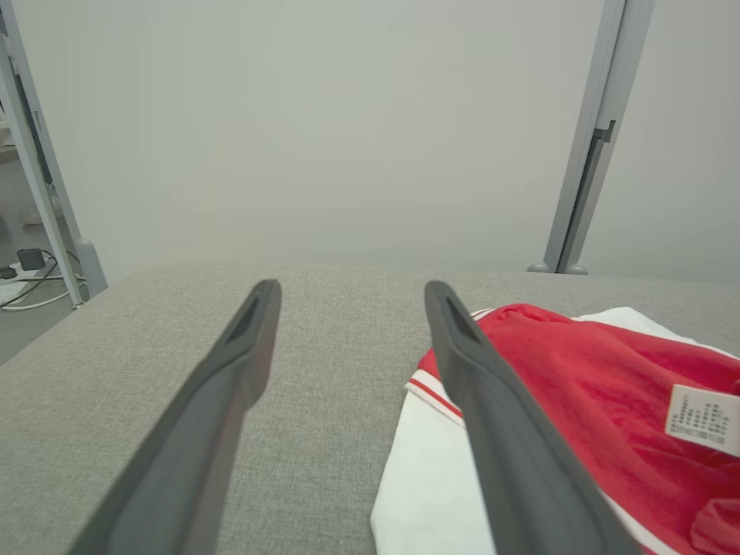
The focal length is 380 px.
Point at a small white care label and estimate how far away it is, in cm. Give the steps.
Pixel: (705, 417)
Edges: (702, 444), (713, 391)
Size in pixels = √((713 − 702)² + (444 − 391)²) = 54 px
Actual size ≈ 2.5 cm
Distance = focal length × actual size / size in pixels = 380 × 2.5 / 54 = 17.6 cm
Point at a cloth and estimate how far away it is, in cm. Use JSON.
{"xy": [712, 502], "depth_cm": 15.9}
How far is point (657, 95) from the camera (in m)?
0.570
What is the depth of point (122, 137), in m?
0.706
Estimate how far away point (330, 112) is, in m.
0.641
